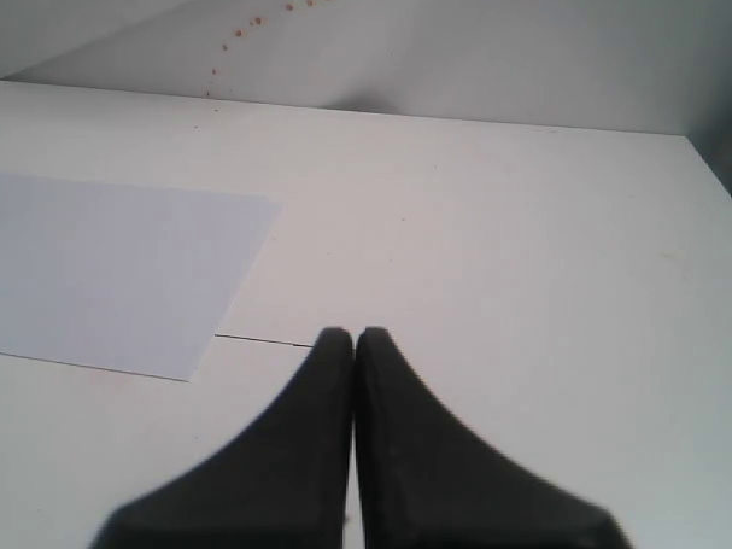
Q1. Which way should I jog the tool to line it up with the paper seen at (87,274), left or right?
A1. left

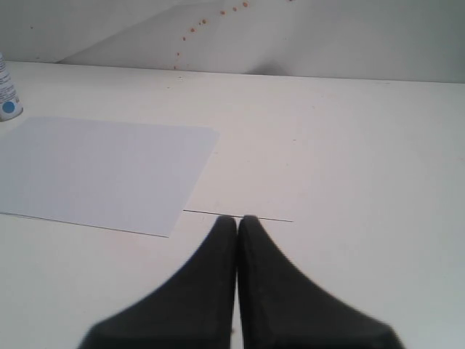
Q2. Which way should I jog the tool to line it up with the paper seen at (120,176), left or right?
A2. left

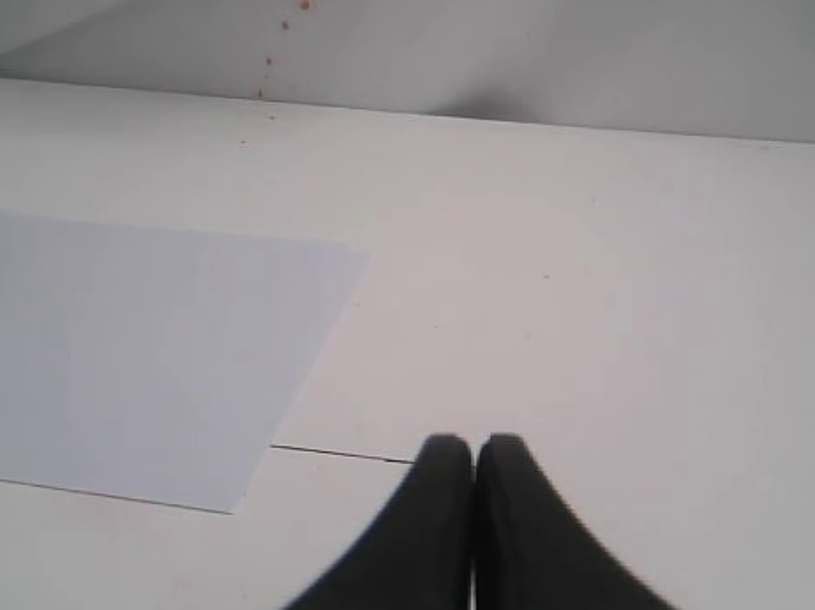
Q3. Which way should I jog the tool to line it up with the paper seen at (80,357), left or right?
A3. left

